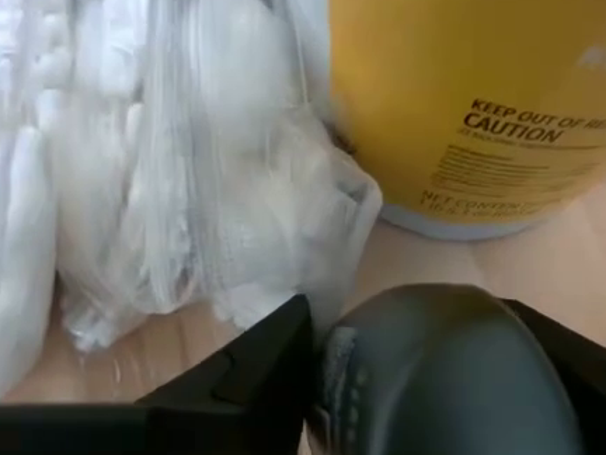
which is deeper the spot at (480, 413) or the spot at (218, 49)
=> the spot at (218, 49)
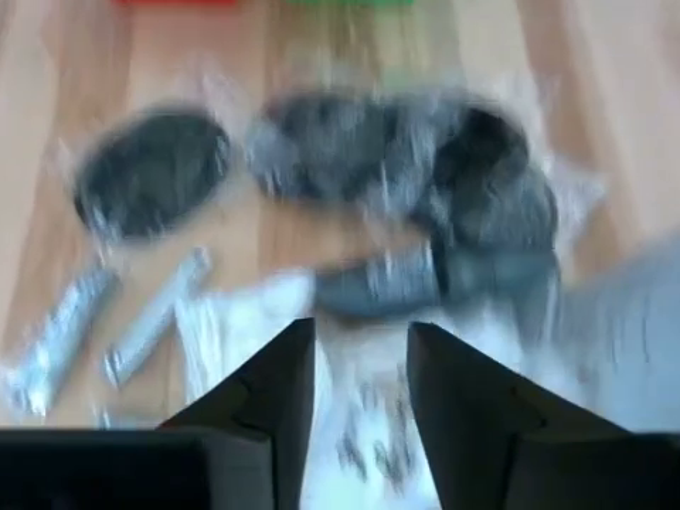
which is deeper the spot at (309, 359) or the spot at (125, 344)
=> the spot at (125, 344)
